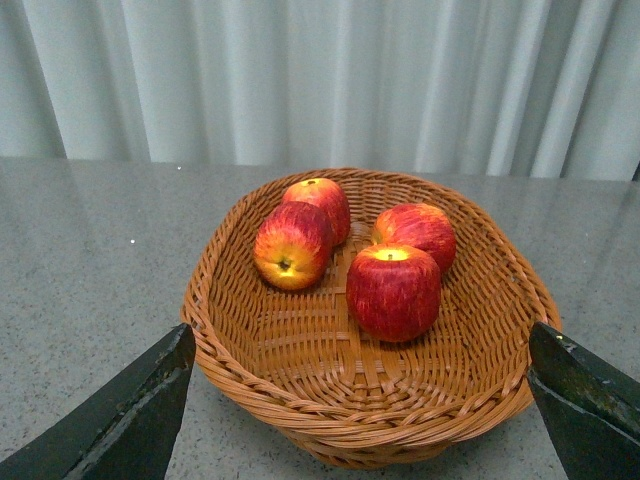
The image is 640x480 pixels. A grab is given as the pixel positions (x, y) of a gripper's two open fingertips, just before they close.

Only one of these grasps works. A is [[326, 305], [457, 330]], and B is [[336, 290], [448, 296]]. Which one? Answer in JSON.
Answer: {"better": "B", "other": "slips"}

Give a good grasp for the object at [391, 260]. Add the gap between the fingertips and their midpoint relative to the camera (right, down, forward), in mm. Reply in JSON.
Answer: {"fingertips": [[332, 288], [455, 306]], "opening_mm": 87, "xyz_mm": [52, 37, 286]}

